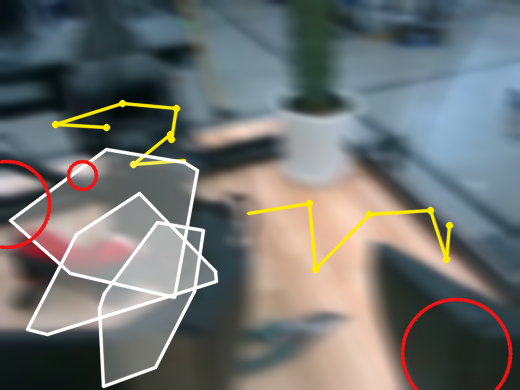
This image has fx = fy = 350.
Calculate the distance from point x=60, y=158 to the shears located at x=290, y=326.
About 2.68 m
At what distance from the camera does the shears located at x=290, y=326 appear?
About 0.41 m
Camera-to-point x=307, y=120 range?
About 0.55 m
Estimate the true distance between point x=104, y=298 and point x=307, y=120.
About 0.38 m
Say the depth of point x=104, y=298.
About 0.31 m
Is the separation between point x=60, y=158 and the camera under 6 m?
Yes
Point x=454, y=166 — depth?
About 2.05 m
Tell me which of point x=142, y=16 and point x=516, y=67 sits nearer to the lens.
Point x=142, y=16
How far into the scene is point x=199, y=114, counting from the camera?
About 3.09 m
